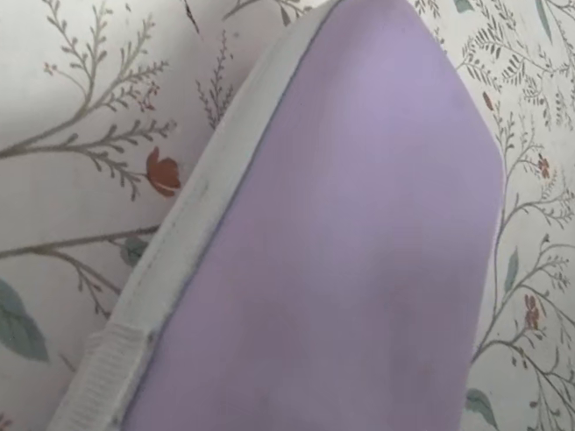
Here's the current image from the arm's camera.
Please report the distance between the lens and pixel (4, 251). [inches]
4.3
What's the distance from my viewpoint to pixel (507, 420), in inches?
10.4
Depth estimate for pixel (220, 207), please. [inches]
4.3
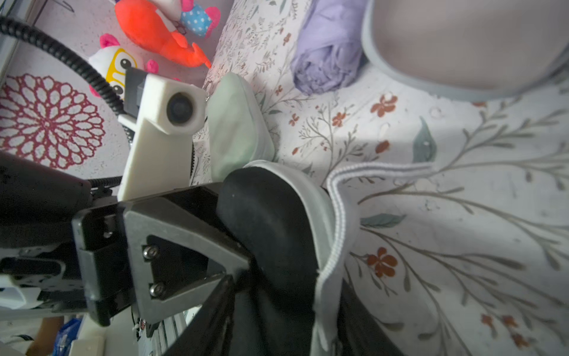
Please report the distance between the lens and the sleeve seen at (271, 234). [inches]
3.4
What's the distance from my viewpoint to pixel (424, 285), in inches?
3.8
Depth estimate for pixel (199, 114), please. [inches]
5.4
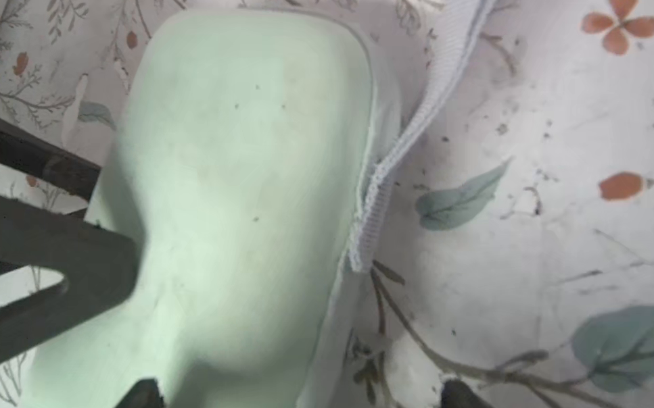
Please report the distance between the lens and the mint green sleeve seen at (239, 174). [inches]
4.2
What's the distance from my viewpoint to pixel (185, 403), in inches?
4.1
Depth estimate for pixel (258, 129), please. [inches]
4.1
